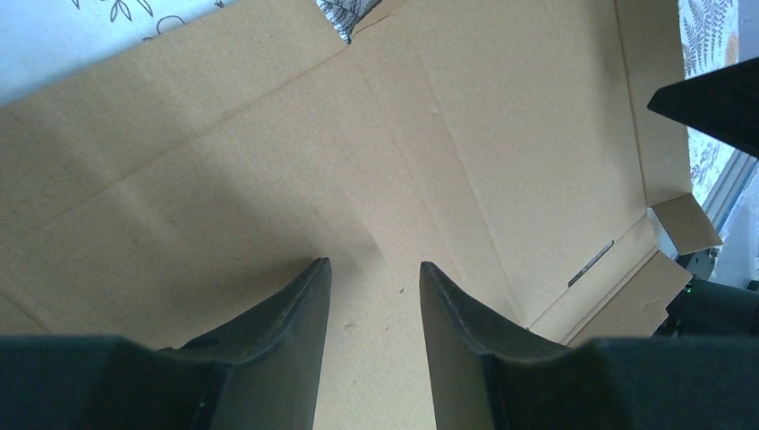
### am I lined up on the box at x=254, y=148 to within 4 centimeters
nope

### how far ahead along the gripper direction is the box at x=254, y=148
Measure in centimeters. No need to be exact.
In the pointing direction, the distance still to close between the jaws and the box at x=254, y=148 is 2 centimeters.

